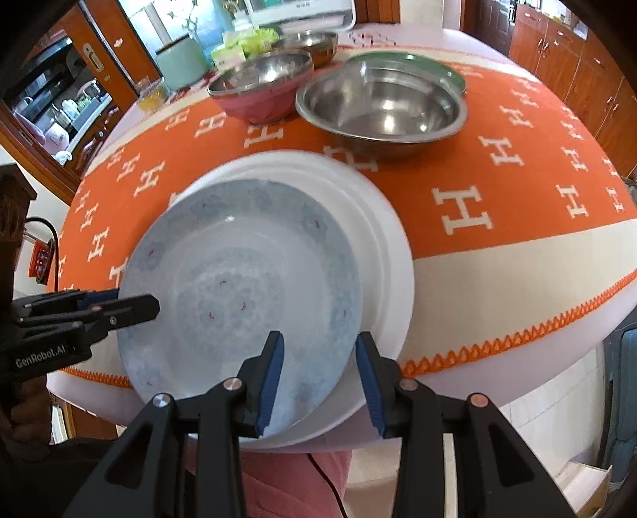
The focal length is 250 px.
Am I right that the spot at 376,289 is closer to the camera than the spot at 208,144, or not?
yes
The spot at 175,231 — depth, in centimetres?
17.0
the spot at 462,326 vs the spot at 194,93, which is further away
spot at 194,93
Which object lies further away from the lens, the spot at 409,220 or the spot at 487,336?
spot at 409,220
